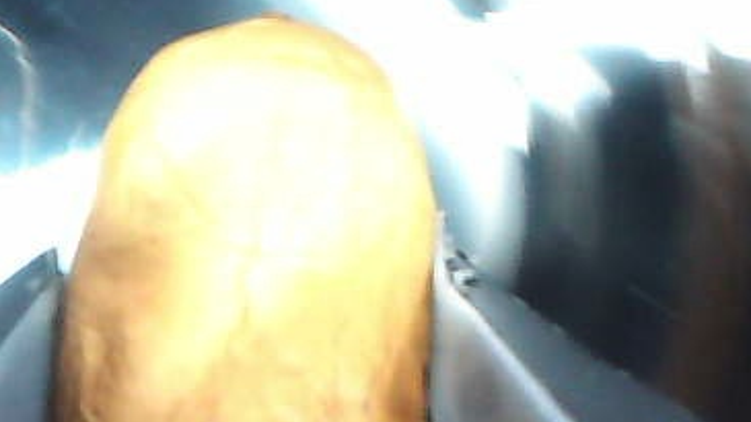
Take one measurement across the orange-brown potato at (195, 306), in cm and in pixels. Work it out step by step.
Real span ≈ 4.4 cm
Edge pixels: (68, 286), (427, 344)
Apparent span = √((427 − 68)² + (344 − 286)²) = 364 px
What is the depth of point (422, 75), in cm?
20.7
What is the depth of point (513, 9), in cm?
19.7
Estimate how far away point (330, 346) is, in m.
0.102
